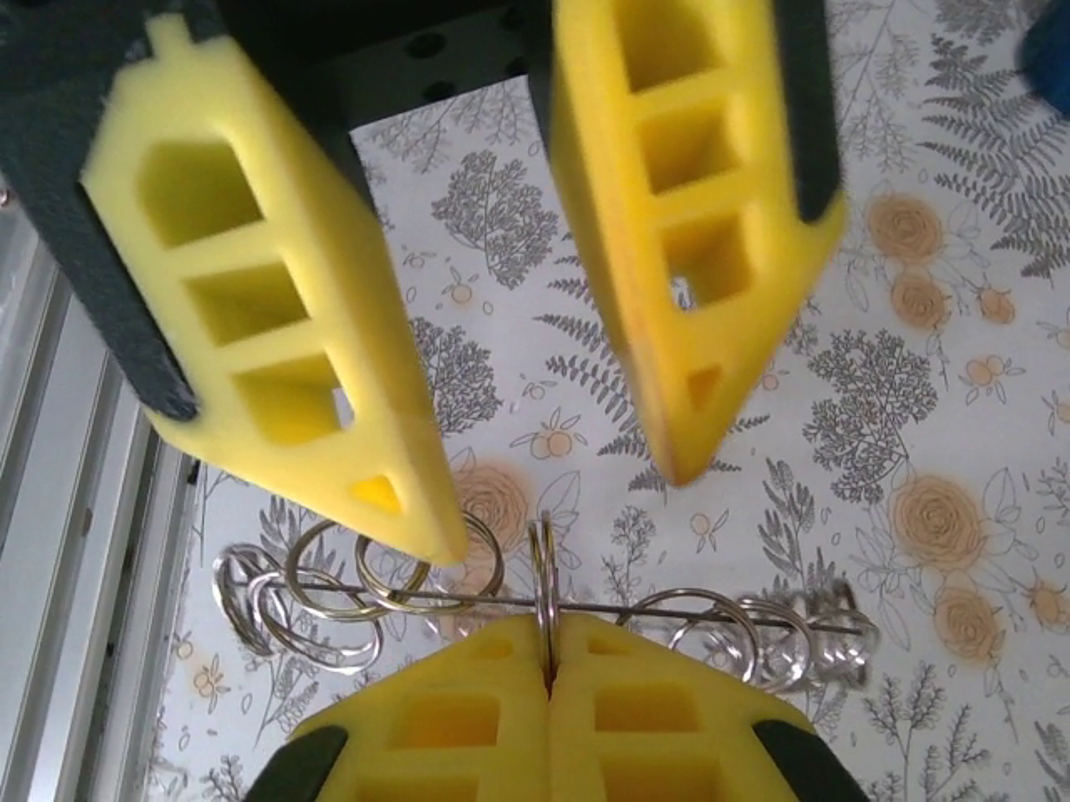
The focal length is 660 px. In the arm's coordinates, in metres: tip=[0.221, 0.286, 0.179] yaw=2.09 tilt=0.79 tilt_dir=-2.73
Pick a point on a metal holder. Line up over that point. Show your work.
Metal holder: at (786, 644)
Spot straight below the gripper: (499, 640)
Error right in the image ≈ 0.112 m
Error up in the image ≈ -0.004 m
Image right, in the arm's axes = (cos(yaw), sin(yaw)) = (cos(2.09), sin(2.09)) = (-0.496, 0.868)
Image up, in the arm's axes = (-sin(yaw), cos(yaw)) = (-0.868, -0.496)
Move = error right × image right + error up × image up = 0.112 × (-0.496, 0.868) + (-0.004) × (-0.868, -0.496) = (-0.052, 0.099) m
New position = tip + move = (0.221, 0.286) + (-0.052, 0.099) = (0.169, 0.385) m
Length of the move = √((-0.052)² + 0.099²) = 0.112 m
Already lined up (within 0.02 m)? 0.112 ≥ 0.02, so no
